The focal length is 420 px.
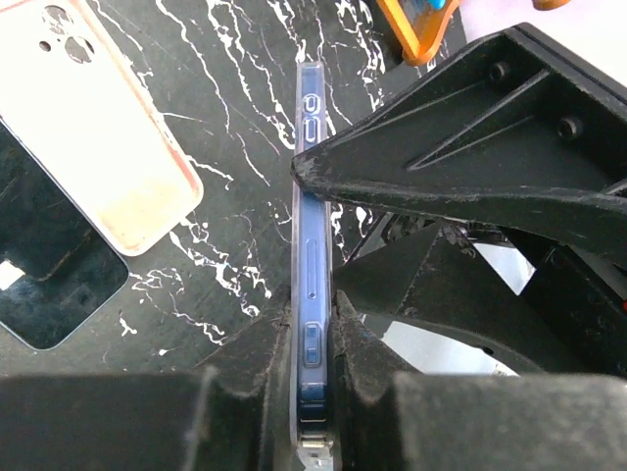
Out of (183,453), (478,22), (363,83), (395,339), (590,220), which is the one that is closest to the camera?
(183,453)

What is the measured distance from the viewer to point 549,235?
0.110 m

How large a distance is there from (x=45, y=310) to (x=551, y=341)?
0.266 metres

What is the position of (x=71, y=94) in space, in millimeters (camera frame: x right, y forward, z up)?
(-142, 247, 82)

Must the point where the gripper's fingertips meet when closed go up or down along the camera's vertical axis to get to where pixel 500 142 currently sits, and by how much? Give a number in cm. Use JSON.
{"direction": "up", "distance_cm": 4.7}

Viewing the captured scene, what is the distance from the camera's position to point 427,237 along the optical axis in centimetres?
20.7

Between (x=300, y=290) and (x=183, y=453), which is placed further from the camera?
(x=300, y=290)

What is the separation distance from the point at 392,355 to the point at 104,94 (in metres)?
0.256

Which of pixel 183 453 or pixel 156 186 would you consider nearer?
pixel 183 453

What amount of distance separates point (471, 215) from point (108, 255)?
0.768 ft

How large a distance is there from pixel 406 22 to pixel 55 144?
377mm

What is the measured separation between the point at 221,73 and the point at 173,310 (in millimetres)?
183

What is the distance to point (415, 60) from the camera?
485 mm

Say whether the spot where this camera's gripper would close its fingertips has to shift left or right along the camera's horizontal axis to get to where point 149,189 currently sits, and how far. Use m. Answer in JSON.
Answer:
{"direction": "left", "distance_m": 0.110}

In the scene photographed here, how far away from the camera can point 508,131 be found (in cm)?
12.6

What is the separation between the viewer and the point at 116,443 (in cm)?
3.0

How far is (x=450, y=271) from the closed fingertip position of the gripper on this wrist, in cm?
7.8

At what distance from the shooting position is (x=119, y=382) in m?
0.033

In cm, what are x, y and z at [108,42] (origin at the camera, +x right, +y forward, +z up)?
(-12.5, 25.9, 11.8)

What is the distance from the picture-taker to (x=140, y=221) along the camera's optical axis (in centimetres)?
28.4

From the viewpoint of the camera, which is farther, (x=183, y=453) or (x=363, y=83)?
(x=363, y=83)

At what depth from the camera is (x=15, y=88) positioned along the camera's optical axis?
8.93 inches

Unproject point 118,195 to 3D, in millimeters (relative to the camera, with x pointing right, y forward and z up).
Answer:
(-125, 272, 25)

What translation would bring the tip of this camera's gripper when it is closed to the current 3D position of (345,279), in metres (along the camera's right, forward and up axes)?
(0.016, 0.051, -0.001)

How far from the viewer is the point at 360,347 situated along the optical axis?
3.38 inches

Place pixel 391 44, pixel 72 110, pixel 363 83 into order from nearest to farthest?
1. pixel 72 110
2. pixel 363 83
3. pixel 391 44

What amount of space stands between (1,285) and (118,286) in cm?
6.4
